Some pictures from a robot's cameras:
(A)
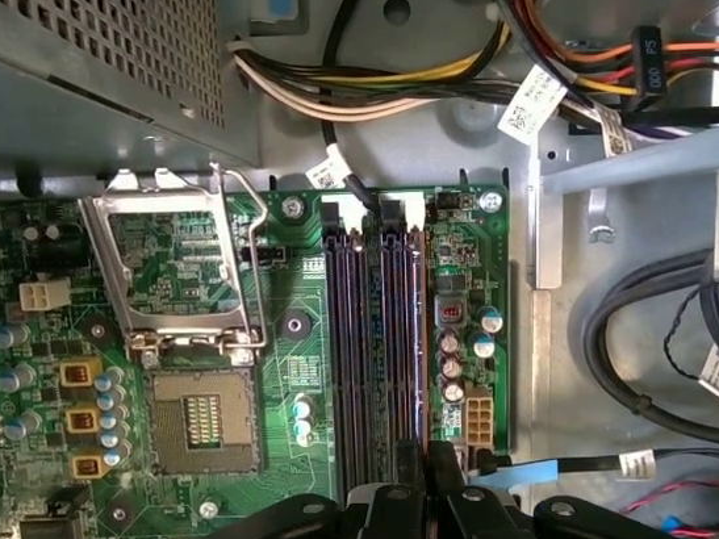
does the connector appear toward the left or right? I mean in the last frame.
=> Right
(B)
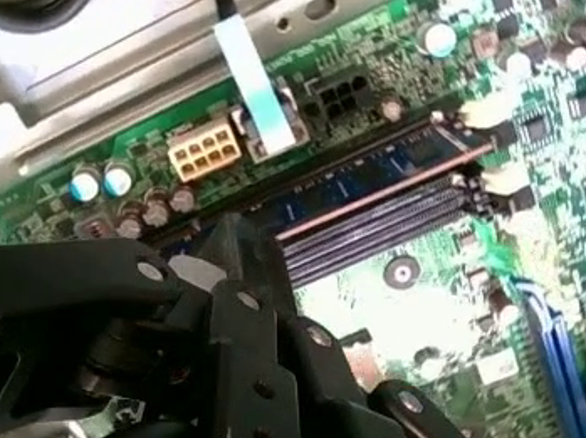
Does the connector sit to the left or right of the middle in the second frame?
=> Left
